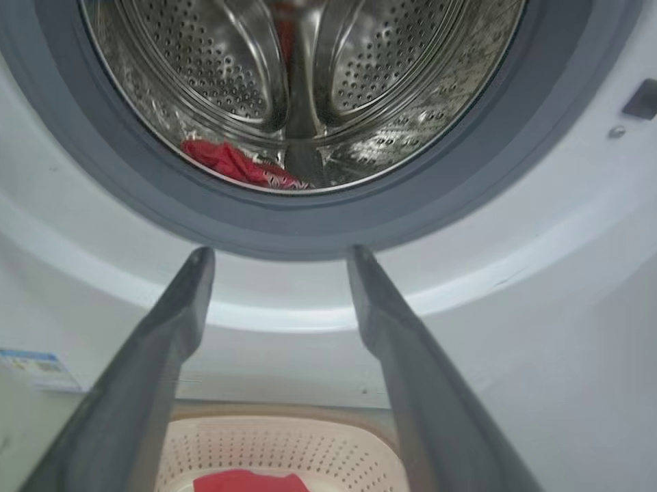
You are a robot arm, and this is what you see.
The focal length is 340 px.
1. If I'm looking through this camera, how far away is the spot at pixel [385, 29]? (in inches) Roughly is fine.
21 in
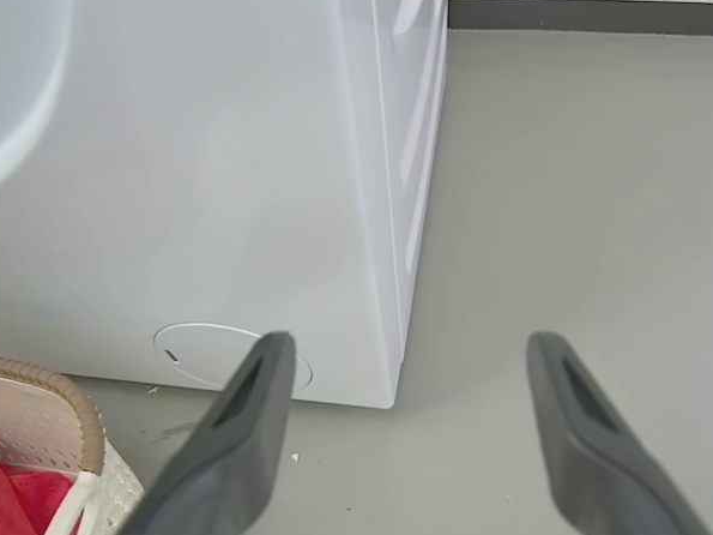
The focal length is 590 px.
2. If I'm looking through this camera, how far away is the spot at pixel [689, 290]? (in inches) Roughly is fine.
21 in
